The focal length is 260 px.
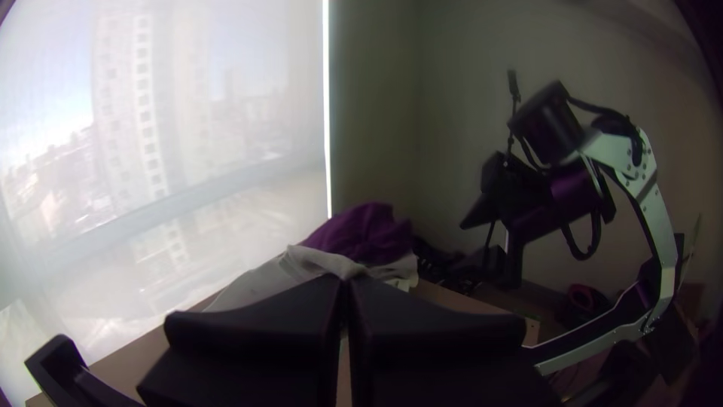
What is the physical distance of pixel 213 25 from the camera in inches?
21.94

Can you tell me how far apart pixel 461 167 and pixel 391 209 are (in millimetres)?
1137

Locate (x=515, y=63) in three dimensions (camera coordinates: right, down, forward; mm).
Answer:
(1049, -882, 1141)

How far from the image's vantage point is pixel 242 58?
676mm

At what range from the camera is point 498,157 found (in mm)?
229

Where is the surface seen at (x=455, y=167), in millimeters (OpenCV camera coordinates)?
(759, -277, 1637)

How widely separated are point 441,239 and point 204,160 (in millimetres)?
1710

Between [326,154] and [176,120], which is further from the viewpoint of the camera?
[326,154]

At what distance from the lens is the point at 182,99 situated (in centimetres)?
58.5

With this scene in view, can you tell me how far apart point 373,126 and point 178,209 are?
39.26 inches

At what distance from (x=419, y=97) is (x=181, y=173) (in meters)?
1.515

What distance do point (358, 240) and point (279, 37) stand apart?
72.8 cm

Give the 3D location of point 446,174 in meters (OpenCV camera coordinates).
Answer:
(0.716, -0.235, 1.689)

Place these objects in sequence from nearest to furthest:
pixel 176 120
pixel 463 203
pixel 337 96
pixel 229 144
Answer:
pixel 176 120, pixel 229 144, pixel 337 96, pixel 463 203

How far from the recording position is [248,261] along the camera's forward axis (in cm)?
94.3

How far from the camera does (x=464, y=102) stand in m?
1.437

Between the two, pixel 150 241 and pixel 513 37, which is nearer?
pixel 150 241

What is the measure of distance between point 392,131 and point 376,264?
1.064 metres

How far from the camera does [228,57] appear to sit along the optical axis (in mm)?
641

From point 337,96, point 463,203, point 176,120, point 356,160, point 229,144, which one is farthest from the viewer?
point 463,203

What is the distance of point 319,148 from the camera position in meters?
1.060

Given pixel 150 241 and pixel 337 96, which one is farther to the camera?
pixel 337 96

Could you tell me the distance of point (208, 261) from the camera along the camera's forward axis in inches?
31.79
